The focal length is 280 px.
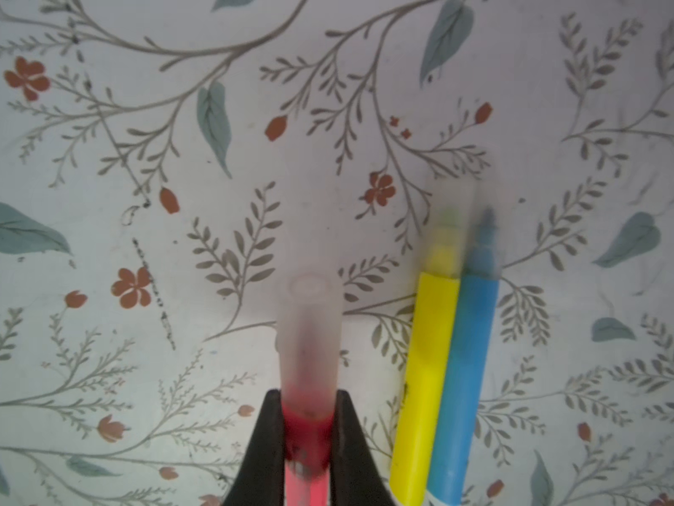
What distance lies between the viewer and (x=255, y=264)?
0.376ft

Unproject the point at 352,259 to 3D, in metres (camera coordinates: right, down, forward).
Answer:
(0.006, 0.002, 0.120)

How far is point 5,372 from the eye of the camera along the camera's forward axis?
0.104 metres

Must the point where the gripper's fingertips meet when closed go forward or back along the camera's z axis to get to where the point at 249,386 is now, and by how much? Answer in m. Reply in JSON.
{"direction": "forward", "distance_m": 0.027}

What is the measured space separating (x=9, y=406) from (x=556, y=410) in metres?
0.244

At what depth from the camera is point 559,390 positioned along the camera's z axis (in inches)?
5.74

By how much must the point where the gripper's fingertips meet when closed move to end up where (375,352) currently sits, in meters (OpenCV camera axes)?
(0.027, -0.007, 0.033)

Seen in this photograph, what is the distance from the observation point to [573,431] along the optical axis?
0.150m

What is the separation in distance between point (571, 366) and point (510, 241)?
6.6cm

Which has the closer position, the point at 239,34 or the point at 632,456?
the point at 239,34

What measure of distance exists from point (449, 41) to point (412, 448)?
0.155 m

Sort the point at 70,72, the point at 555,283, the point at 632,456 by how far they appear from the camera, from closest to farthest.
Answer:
1. the point at 70,72
2. the point at 555,283
3. the point at 632,456

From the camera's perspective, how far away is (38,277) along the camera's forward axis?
10.1 cm

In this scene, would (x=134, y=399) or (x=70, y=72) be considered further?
(x=134, y=399)

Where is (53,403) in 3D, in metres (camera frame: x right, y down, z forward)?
(-0.120, 0.060, 0.109)

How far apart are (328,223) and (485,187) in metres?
0.066

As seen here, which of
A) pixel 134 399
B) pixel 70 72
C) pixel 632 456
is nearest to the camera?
pixel 70 72

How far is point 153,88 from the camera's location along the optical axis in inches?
3.89

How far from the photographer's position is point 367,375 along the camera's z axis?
0.422 feet

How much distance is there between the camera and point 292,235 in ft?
0.378

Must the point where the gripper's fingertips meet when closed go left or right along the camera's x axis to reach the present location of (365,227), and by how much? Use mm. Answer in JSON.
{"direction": "right", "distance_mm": 22}

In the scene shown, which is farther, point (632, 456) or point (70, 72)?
point (632, 456)

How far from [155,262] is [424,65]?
0.428 ft

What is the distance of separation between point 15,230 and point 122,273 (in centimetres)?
4.2

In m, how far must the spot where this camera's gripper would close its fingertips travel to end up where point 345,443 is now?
0.033

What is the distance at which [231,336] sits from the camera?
0.117 m

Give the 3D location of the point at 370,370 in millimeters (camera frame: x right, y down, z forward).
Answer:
(14, 48, 128)
